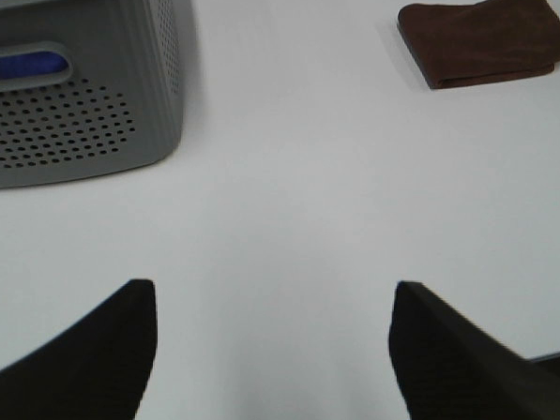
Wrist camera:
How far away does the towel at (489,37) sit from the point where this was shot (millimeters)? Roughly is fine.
576 millimeters or so.

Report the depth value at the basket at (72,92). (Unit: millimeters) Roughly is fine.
About 354 millimeters from the camera.

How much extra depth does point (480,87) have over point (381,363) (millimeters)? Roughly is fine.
Around 174 millimeters, I think.

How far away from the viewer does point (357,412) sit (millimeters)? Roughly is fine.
Somewhere near 335 millimeters.

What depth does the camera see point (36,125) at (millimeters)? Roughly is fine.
Its depth is about 373 millimeters.

